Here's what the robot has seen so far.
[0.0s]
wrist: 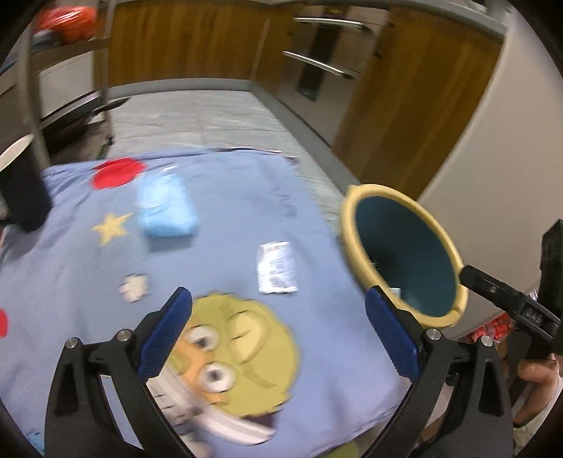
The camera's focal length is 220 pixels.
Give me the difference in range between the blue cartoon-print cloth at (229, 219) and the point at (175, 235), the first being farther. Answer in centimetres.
5
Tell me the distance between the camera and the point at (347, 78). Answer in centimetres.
60
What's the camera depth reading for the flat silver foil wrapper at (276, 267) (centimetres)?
22
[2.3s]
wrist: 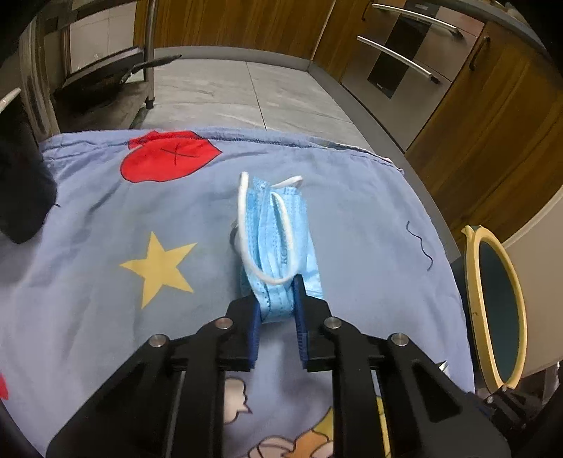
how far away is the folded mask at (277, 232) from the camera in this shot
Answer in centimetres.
12
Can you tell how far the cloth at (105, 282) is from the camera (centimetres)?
10
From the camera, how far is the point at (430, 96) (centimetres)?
46
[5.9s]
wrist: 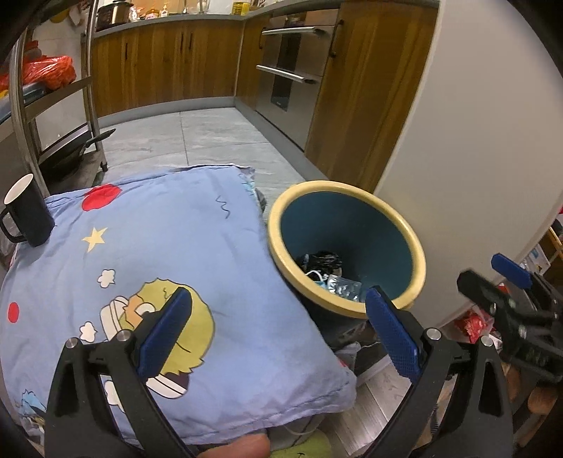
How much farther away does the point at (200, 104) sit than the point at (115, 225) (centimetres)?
110
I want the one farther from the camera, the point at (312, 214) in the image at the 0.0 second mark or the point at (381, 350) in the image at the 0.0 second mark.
point at (312, 214) in the image at the 0.0 second mark
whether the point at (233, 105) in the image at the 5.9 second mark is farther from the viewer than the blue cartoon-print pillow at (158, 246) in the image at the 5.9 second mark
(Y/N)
Y
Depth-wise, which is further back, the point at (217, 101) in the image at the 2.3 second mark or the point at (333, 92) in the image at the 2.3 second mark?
point at (333, 92) in the image at the 2.3 second mark
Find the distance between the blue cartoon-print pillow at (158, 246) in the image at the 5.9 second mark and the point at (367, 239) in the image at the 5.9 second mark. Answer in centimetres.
38
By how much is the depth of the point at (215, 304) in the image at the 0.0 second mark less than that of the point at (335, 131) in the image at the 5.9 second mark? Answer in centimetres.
44
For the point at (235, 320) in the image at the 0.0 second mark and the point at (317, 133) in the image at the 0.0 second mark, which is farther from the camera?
point at (317, 133) in the image at the 0.0 second mark
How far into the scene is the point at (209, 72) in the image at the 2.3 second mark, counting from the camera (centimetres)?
86
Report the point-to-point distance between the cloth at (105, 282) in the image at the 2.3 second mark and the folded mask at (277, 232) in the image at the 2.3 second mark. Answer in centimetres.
12
